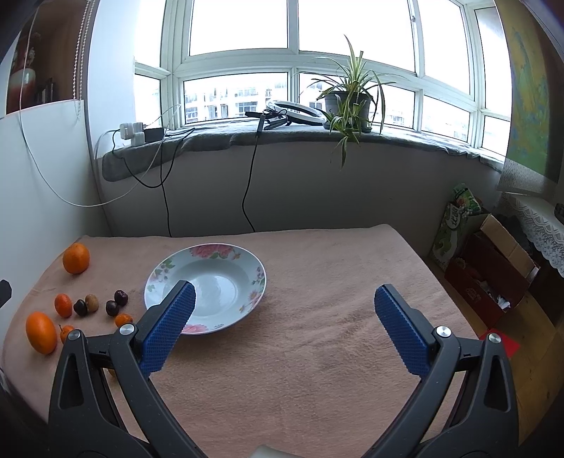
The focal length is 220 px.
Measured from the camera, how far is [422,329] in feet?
0.21

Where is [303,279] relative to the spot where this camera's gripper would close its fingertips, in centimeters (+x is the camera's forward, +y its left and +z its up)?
(19.7, -3.0, -5.1)

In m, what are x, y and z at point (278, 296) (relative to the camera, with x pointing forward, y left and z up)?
(0.297, 0.007, -0.104)

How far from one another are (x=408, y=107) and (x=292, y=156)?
125.9cm

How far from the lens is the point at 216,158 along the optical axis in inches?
19.57

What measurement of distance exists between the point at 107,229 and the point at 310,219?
2.186 feet

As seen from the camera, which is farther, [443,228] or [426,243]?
[426,243]

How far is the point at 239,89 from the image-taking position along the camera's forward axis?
109.2 centimetres

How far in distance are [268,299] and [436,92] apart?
1737 millimetres

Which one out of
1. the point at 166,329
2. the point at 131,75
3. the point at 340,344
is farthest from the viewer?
the point at 131,75

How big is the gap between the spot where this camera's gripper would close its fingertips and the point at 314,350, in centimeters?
14.2

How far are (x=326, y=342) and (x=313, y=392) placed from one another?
6.6 centimetres

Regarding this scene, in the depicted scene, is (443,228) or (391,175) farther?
(443,228)

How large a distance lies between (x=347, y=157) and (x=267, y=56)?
0.91 m

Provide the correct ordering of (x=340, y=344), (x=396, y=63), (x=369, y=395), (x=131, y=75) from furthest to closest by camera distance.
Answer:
(x=396, y=63), (x=131, y=75), (x=340, y=344), (x=369, y=395)

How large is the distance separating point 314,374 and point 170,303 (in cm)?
18.2

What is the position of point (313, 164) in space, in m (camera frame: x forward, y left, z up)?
(0.528, -0.076, 0.146)

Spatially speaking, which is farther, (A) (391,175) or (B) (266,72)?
(B) (266,72)

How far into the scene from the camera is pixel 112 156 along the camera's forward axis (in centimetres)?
45.8

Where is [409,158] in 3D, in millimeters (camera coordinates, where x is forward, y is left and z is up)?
(539, -370, 188)

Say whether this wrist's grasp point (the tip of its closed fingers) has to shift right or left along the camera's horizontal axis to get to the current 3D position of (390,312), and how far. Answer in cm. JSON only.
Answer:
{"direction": "right", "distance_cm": 4.8}

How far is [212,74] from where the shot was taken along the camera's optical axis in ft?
3.25

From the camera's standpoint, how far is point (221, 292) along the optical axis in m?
0.29

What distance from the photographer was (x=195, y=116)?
3.732 ft

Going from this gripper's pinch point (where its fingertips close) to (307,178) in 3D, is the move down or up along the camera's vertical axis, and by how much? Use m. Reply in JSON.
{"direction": "up", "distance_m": 0.149}

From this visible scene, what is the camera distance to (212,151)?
0.49m

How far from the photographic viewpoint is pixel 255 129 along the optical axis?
1.737ft
